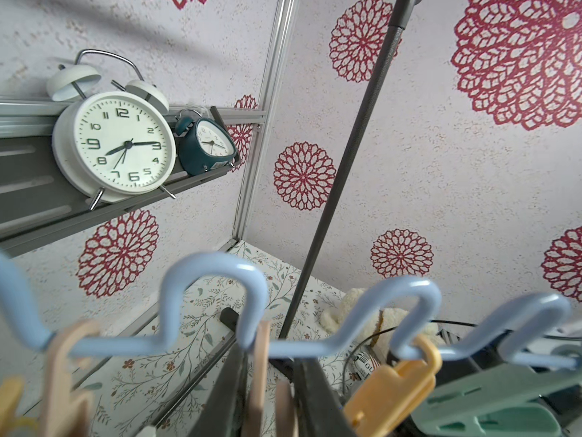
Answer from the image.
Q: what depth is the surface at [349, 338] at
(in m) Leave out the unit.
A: 0.100
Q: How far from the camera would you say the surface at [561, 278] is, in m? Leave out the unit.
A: 0.670
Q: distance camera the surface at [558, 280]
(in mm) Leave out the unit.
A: 673
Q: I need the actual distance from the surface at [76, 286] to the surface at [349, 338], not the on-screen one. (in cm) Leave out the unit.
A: 48.5
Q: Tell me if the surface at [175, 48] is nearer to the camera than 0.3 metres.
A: no
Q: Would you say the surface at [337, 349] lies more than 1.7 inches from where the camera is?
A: yes
